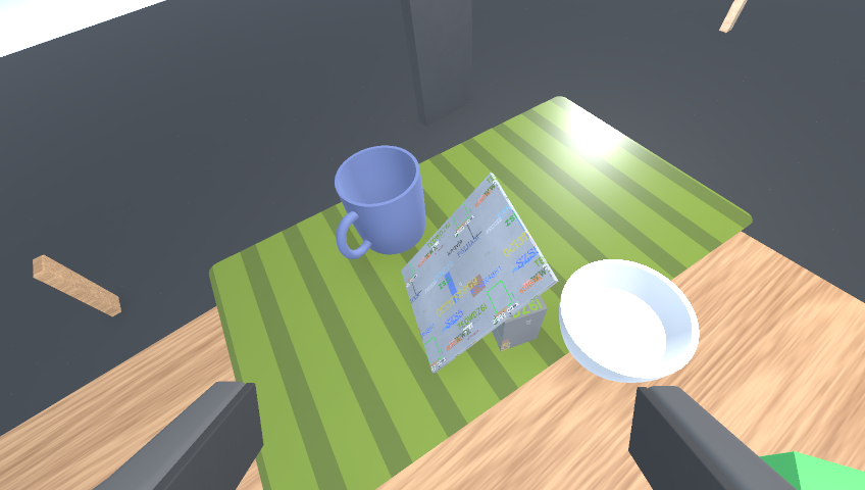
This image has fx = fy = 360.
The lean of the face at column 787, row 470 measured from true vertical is 0 degrees.
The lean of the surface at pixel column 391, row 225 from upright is 1 degree.
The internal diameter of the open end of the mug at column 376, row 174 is 8 cm.
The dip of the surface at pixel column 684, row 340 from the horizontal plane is 84 degrees.
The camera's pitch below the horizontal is 54 degrees.
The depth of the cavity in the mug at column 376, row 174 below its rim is 9 cm.
